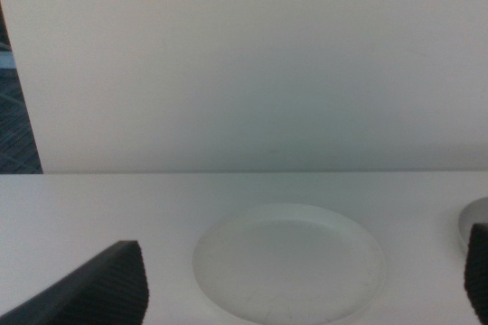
**Is the cream bowl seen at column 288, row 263 less than 45 centimeters from the gripper's fingertips?**
Yes

